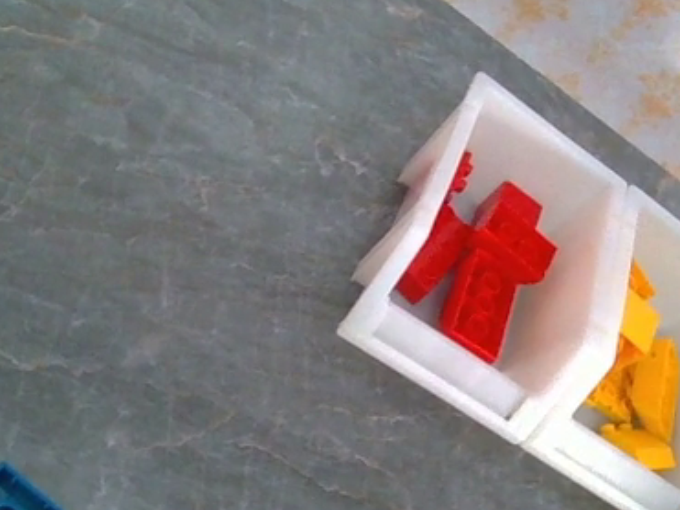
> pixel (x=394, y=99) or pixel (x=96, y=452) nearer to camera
Pixel (x=96, y=452)
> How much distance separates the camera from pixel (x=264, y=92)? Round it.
About 46 centimetres
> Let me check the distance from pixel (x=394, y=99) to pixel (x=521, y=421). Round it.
About 25 centimetres
